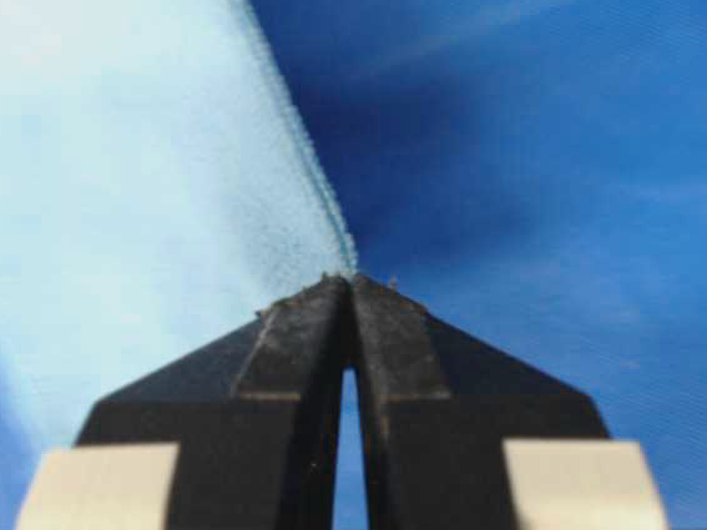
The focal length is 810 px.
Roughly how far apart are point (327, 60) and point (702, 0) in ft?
0.354

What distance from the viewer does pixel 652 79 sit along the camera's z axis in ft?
0.753

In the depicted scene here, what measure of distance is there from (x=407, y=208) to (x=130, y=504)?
0.170 meters

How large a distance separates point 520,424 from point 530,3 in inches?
7.07

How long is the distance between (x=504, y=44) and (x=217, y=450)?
18.5 cm

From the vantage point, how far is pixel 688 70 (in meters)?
0.229

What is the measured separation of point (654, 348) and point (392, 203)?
0.275ft

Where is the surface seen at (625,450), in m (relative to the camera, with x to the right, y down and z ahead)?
(0.026, 0.017, 0.076)

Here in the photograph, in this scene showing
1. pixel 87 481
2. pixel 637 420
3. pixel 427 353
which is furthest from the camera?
pixel 637 420

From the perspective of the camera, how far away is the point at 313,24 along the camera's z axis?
233 millimetres

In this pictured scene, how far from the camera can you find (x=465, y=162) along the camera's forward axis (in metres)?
0.231

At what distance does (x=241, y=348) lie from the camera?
0.103 m

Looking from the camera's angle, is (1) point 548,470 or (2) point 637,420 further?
(2) point 637,420

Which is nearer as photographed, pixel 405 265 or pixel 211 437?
pixel 211 437

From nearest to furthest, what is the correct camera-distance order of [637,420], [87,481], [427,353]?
[87,481]
[427,353]
[637,420]

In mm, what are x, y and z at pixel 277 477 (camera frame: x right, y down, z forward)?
(-7, 19, 71)

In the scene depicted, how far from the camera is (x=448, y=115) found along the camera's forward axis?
0.231m

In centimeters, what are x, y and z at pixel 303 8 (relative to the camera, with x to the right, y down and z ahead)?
(-1.4, -7.4, 23.3)

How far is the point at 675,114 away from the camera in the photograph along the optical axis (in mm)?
229

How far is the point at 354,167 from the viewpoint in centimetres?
23.1

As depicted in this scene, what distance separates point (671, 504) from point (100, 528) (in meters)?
0.196

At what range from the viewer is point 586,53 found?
230 mm

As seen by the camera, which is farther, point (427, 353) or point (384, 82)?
point (384, 82)
